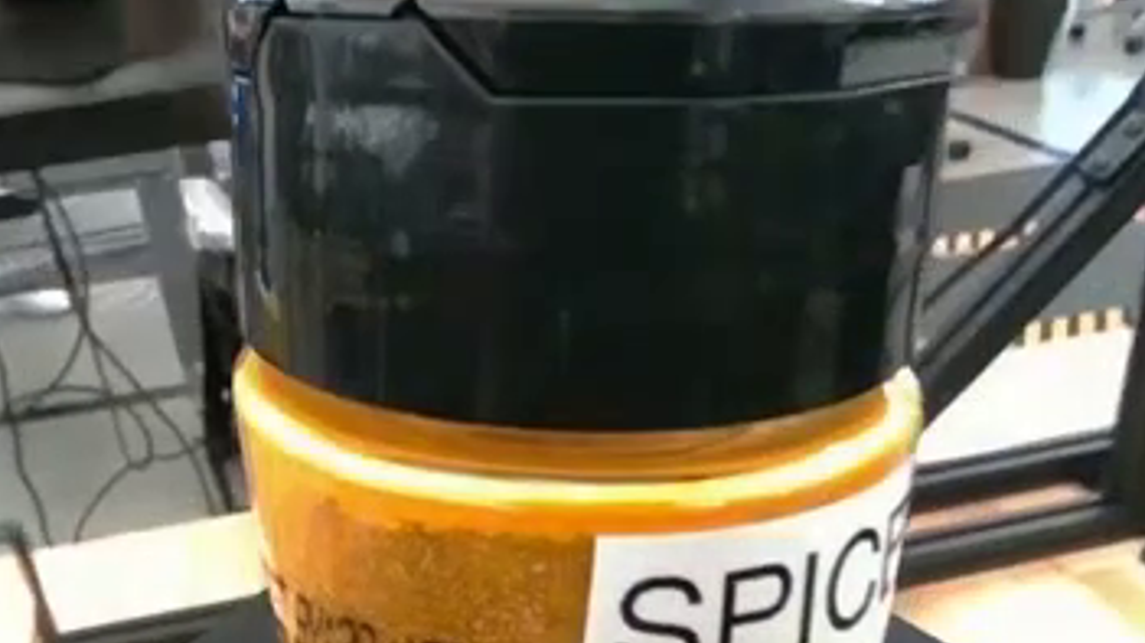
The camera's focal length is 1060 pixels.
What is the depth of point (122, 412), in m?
2.462
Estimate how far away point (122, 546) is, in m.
0.640
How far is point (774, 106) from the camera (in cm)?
5.2
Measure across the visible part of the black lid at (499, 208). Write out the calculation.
True size ≈ 3.9 cm
Opposite edges: (239, 208), (924, 208)
Size in the image = 924 − 239 = 685 px
